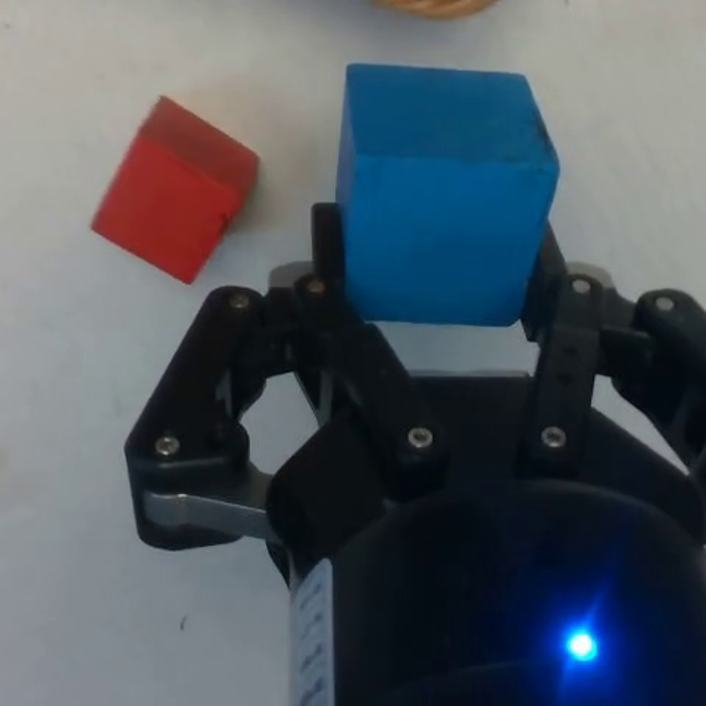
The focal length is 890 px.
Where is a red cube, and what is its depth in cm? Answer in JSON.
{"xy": [186, 177], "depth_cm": 35.5}
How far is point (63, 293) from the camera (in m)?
0.445
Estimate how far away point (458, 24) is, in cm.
36.5
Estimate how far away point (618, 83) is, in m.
0.375
